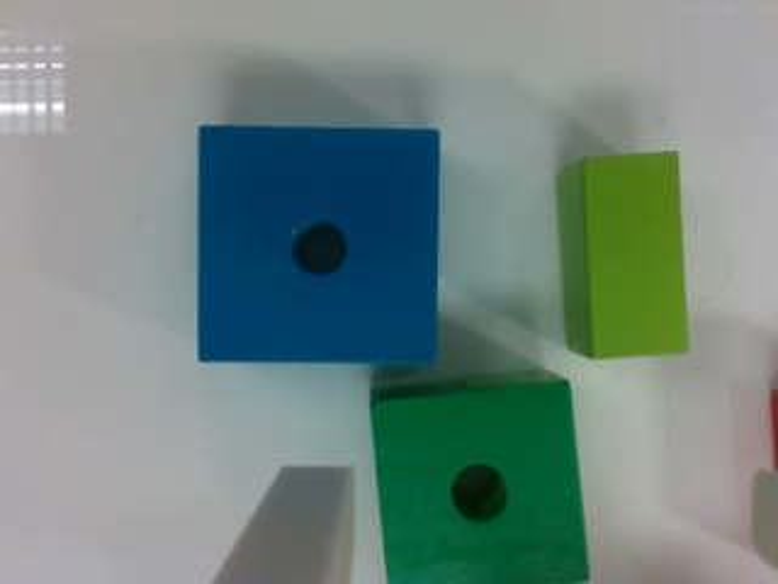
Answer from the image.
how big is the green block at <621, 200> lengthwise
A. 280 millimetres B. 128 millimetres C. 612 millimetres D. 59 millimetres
D
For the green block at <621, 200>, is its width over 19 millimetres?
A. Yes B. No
A
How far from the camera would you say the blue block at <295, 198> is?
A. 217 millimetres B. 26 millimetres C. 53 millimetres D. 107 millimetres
A
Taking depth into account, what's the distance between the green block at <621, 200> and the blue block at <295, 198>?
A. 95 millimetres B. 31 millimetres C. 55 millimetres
A
